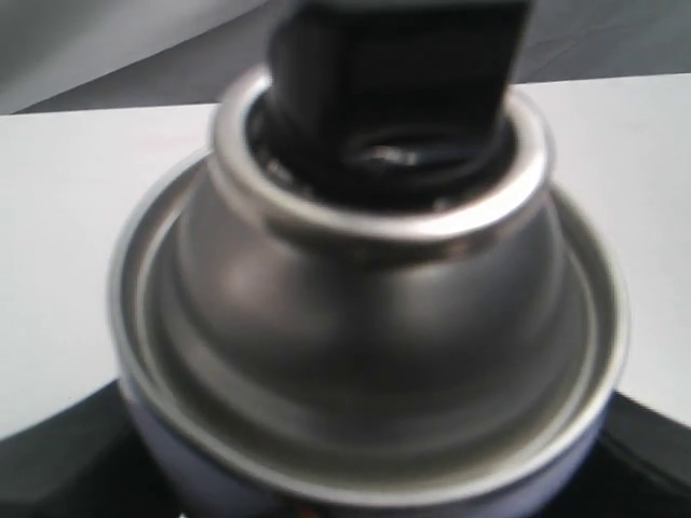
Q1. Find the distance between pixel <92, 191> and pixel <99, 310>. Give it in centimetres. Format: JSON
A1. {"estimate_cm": 8.9}

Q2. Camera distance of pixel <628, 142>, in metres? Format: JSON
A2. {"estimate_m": 0.358}

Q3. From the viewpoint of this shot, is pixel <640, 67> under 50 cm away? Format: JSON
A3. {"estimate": false}

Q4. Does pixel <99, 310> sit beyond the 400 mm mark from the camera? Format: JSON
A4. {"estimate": false}

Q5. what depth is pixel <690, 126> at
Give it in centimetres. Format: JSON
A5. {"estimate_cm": 37.3}

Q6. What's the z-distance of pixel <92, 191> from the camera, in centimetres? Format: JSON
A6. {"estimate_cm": 30.8}

